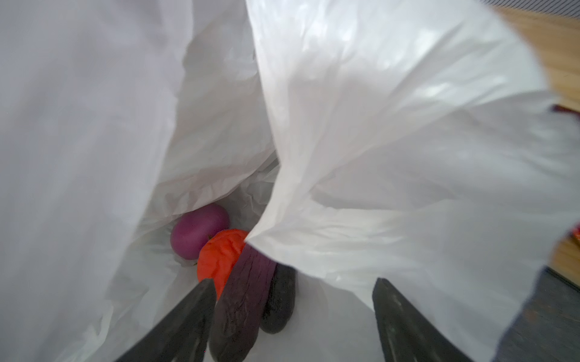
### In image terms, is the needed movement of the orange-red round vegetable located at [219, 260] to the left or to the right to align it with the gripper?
Right.

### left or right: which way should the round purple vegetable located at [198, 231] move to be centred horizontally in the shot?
Right.

